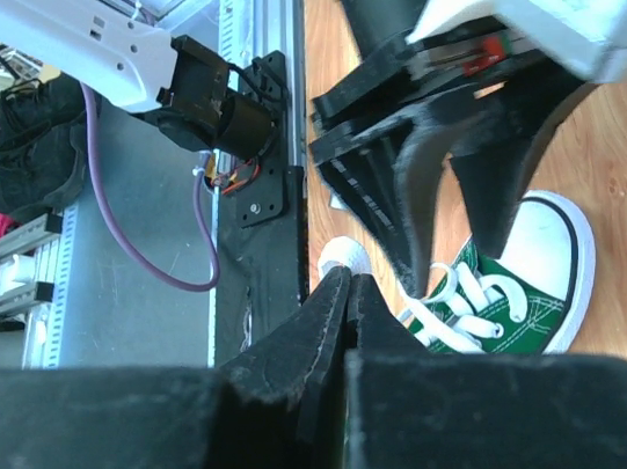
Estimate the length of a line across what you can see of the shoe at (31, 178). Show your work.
True size ≈ 10.2 cm
Endpoints: (18, 150), (47, 211)
Size in pixels = √((47 - 18)² + (211 - 150)²) = 68 px
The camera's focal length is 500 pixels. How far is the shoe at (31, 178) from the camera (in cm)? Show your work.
Depth = focal length · true size / size in pixels = 500 · 10.2 / 68 = 75.0 cm
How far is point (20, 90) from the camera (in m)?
0.802
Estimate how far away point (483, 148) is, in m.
0.231
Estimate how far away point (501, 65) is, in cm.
16.0
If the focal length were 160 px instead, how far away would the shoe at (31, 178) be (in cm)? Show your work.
Depth = focal length · true size / size in pixels = 160 · 10.2 / 68 = 24.0 cm
